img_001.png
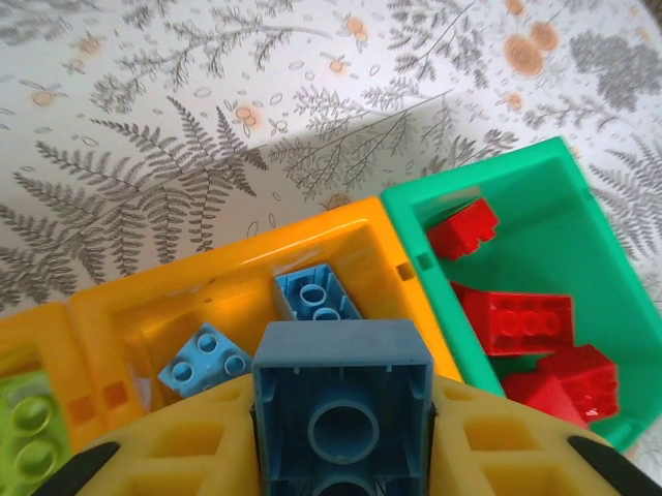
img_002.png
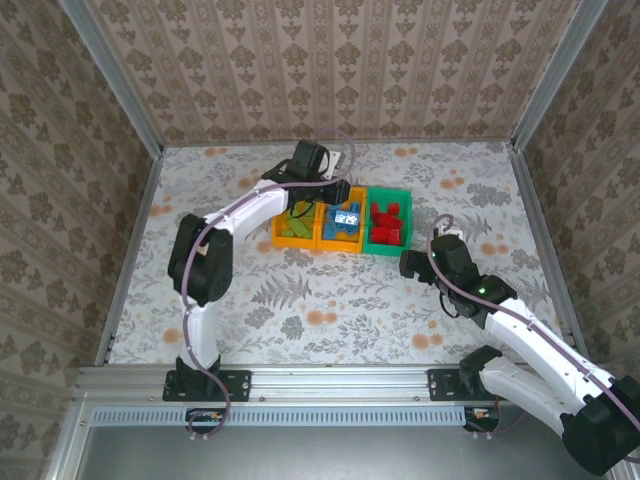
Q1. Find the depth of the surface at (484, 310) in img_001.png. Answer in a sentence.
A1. That's 206 millimetres.

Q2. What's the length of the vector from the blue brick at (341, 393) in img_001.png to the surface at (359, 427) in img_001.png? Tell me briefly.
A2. About 10 millimetres, straight-line.

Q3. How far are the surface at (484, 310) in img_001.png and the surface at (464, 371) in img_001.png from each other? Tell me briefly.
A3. 54 millimetres

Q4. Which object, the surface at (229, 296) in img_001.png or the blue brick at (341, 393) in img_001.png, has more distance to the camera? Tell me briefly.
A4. The surface at (229, 296) in img_001.png, I'd say.

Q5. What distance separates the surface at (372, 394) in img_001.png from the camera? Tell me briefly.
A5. Depth: 78 millimetres.

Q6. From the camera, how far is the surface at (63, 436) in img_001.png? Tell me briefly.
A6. Maybe 150 millimetres.

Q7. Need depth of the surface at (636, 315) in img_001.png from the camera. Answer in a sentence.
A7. It's 205 millimetres away.

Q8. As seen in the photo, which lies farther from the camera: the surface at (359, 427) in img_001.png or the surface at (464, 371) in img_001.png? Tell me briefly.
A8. The surface at (464, 371) in img_001.png, I'd say.

